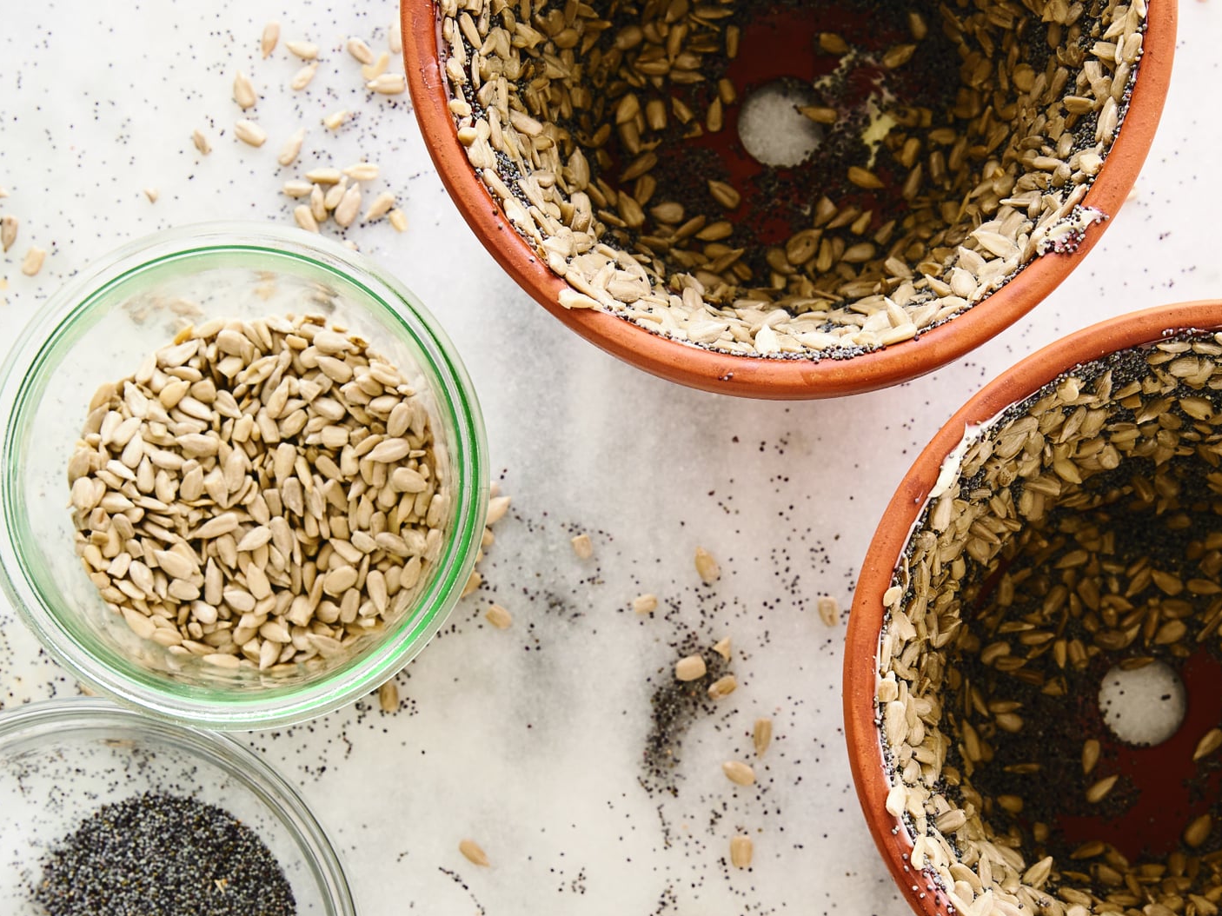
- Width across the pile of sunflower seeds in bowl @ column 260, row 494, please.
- 0.083 m
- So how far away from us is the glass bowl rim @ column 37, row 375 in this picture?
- 0.387 m
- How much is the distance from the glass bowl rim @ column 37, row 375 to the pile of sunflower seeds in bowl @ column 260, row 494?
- 0.055 m
